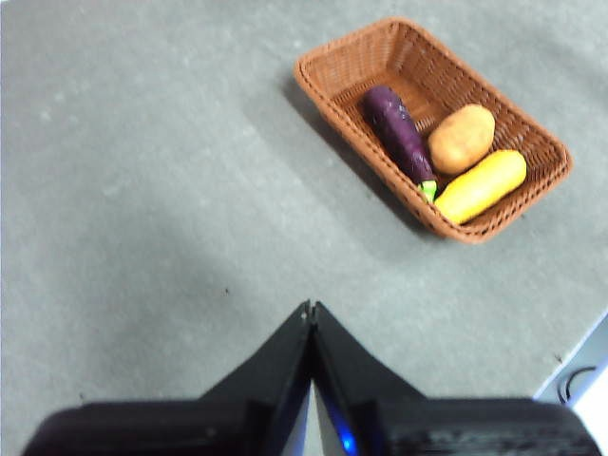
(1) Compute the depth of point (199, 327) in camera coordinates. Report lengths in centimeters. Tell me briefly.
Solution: The z-distance from the camera to point (199, 327) is 40.1 cm.
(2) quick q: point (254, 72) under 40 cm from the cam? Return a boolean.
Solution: False
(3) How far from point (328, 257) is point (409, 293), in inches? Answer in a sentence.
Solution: A string stretched from point (409, 293) to point (328, 257) would measure 3.6 in.
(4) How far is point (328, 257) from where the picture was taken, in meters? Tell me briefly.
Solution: Looking through the camera, point (328, 257) is about 0.451 m away.
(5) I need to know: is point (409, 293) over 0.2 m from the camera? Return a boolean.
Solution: True
